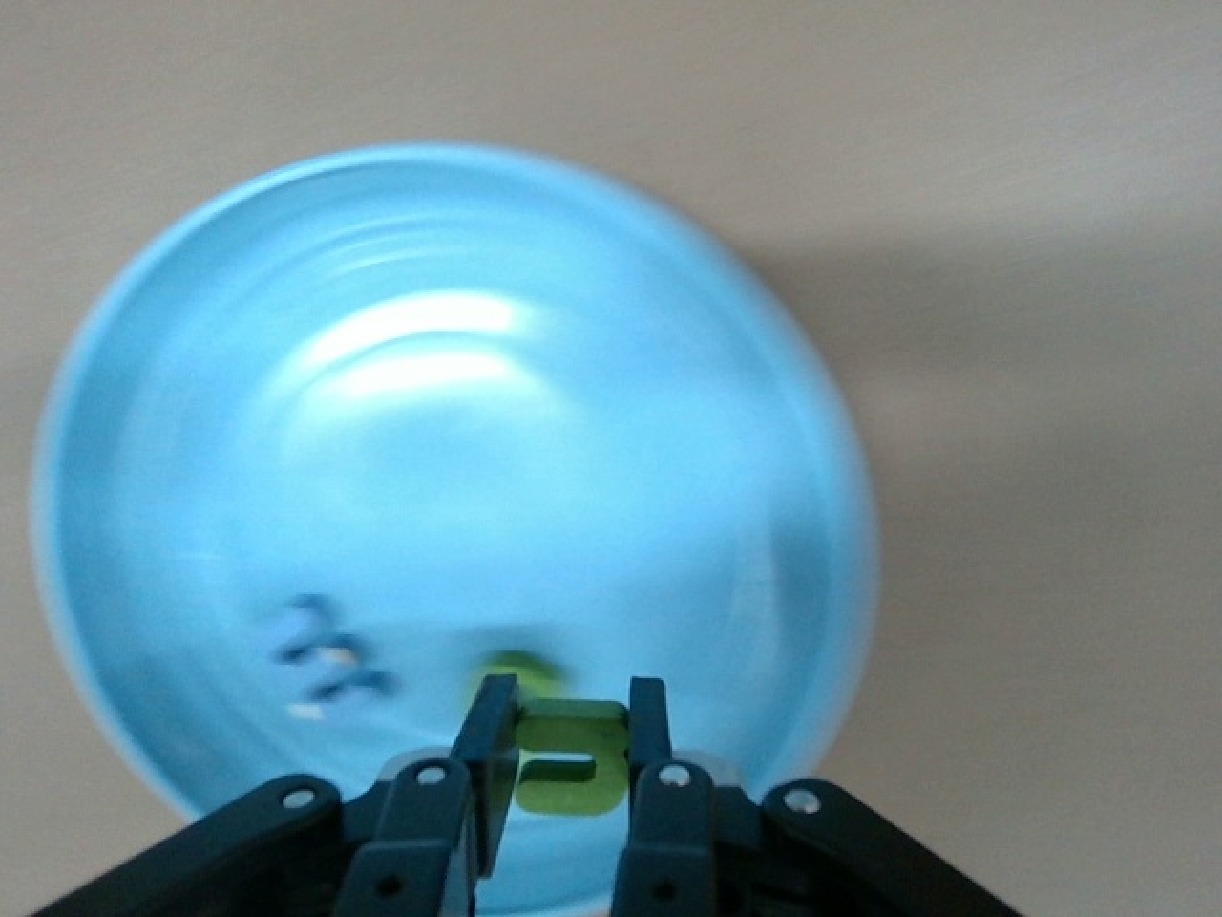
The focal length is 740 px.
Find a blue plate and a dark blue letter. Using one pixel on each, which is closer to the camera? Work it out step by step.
Blue plate: at (631, 306), depth ~ 17.8 cm
Dark blue letter: at (321, 656), depth ~ 20.3 cm
Compare the depths: 17.8 < 20.3
Answer: blue plate
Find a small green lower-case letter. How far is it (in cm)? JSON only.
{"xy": [568, 757], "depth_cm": 15.1}
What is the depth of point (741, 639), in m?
0.196
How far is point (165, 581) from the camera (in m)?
0.201
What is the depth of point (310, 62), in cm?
17.9
